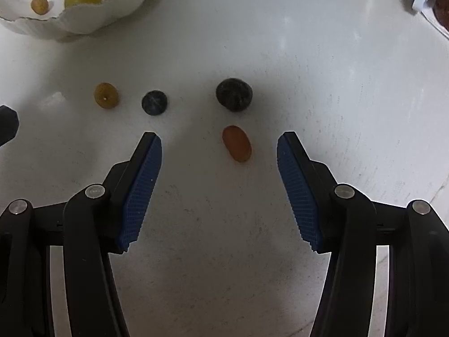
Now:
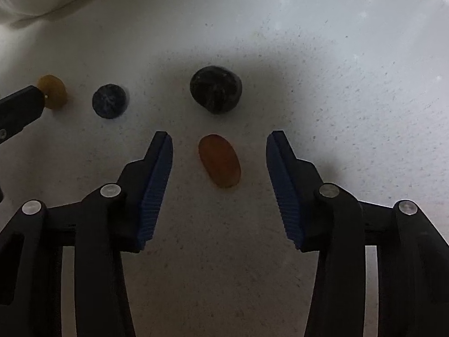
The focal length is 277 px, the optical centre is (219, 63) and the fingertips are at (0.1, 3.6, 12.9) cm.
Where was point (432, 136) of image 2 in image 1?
[406, 134]
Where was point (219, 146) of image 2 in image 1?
[238, 134]
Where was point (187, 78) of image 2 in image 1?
[213, 87]
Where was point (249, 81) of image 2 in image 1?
[259, 90]
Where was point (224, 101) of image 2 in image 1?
[240, 103]
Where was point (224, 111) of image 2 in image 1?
[240, 110]
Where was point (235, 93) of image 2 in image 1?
[248, 97]
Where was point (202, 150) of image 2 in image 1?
[225, 137]
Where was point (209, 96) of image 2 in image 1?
[229, 99]
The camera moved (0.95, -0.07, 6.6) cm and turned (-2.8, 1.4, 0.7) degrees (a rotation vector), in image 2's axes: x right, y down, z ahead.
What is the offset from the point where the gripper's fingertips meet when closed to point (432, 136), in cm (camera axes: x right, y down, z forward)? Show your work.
Match in image 1: (406, 134)
Lens distortion: too large to triangulate
Depth by eye ≈ 14.2 cm
Right of the camera ≈ 14.4 cm
Down from the camera ≈ 5.0 cm
Offset = (right, down, depth) - fingertips = (14.4, 5.0, 14.2) - (0.1, 3.6, 12.9) = (14.3, 1.4, 1.3) cm
Would the fingertips close on that exact spot? no
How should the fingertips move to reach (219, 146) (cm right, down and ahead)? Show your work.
Match in image 1: (238, 134)
Lens distortion: small
Corrected for the turn = (238, 134) rotated by (2.8, -1.4, -0.7) degrees = (232, 119)
Disparity in y = 119 - 146 = -27 px
Pixels from centre = 119 - 63 = 56 px
Depth = (focal length * move down - pixels from centre * move ahead) / disparity = (277 * (-0.07) - 56 * 6.6) / (-27) = (-19.39 - 369.6) / (-27) = -388.99 / (-27) = 14.4 cm
Right of the camera ≈ 0.0 cm
Down from the camera ≈ 4.5 cm
Offset = (right, down, depth) - fingertips = (0.0, 4.5, 14.4) - (0.1, 3.6, 12.9) = (-0.1, 0.9, 1.5) cm
Would the fingertips close on that exact spot? maybe
